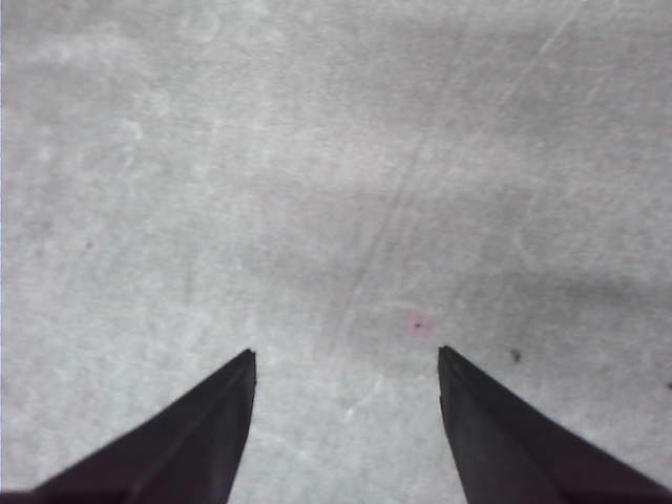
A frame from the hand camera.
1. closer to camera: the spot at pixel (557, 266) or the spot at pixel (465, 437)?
spot at pixel (465, 437)
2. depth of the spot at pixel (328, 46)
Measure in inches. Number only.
8.3
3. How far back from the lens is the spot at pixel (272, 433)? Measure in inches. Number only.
7.7
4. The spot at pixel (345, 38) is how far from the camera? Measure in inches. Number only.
8.2
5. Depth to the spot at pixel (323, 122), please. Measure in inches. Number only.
8.1
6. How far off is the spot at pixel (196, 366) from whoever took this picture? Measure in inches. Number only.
8.1
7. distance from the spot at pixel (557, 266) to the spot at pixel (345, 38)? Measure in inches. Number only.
5.1
